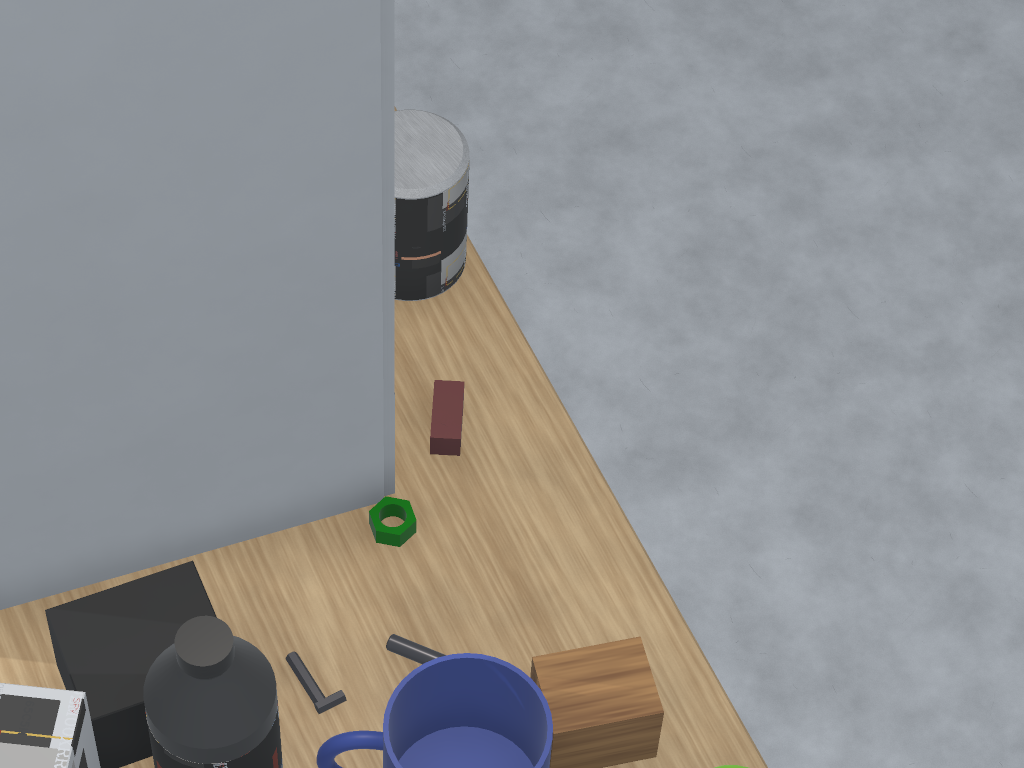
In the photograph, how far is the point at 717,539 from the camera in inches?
88.47

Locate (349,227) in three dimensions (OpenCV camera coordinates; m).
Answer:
(-0.085, -0.082, 1.319)

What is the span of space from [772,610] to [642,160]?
1.746 feet

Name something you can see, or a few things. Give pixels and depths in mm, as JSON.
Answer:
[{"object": "block", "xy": [600, 704], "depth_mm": 1400}, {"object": "bottle", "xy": [212, 701], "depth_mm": 1295}]

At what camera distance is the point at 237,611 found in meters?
1.49

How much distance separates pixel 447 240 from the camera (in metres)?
1.59

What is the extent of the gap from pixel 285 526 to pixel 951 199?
3.821 ft

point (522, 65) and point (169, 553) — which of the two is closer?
point (169, 553)

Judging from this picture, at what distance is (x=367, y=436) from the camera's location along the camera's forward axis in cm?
147.7

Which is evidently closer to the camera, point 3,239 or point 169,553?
point 3,239

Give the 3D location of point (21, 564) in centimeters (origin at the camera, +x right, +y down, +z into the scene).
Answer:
(-28.4, 10.5, 145.3)

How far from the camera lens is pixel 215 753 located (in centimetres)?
130.8

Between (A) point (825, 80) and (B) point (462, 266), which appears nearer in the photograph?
(B) point (462, 266)

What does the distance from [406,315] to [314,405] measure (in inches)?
8.05

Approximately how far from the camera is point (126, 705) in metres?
1.38

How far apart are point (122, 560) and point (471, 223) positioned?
102.1 centimetres

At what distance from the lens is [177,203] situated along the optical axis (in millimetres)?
1256

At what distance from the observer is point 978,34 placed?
263.5 centimetres
